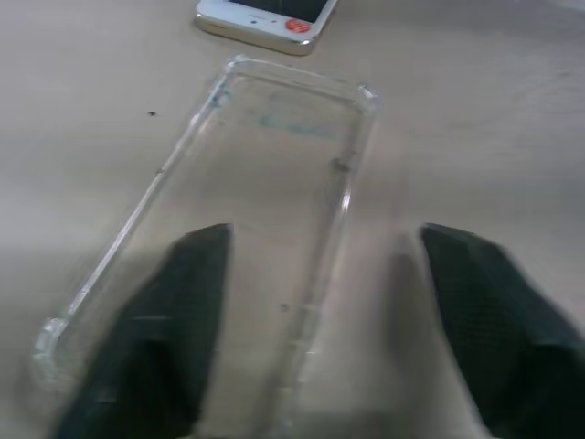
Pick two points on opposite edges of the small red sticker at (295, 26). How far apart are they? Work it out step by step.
True size ~ 1.1 cm
Edge pixels: (285, 26), (310, 26)
Size in the image = 310 - 285 = 25 px
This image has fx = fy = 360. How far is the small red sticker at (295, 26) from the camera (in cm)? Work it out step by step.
Distance from the camera = focal length * true size / size in the image = 360 * 1.1 / 25 = 15.8 cm
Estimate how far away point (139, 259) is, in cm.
10.0
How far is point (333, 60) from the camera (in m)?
0.149
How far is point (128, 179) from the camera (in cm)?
11.1
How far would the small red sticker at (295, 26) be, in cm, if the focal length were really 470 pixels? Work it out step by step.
Distance from the camera = focal length * true size / size in the image = 470 * 1.1 / 25 = 20.7 cm
